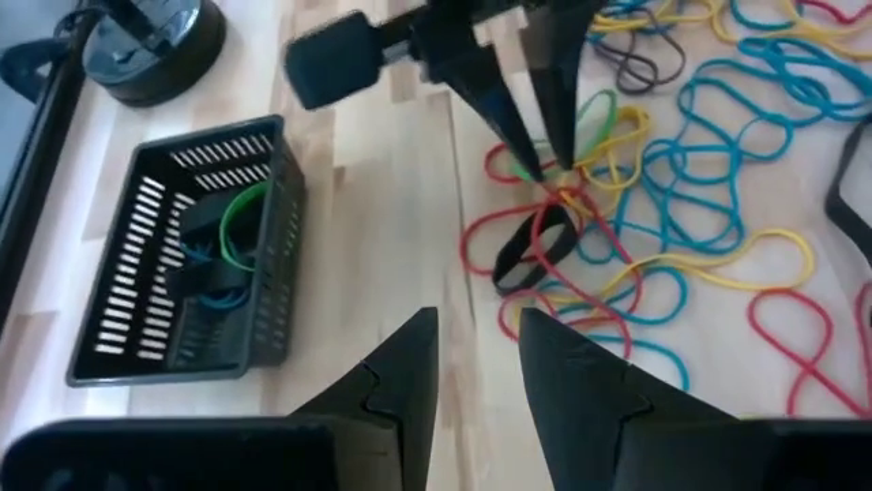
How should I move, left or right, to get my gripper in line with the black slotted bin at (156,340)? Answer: It's left for the black slotted bin at (156,340).
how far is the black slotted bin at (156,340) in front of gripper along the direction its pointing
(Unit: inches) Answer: Approx. 5.6 in.
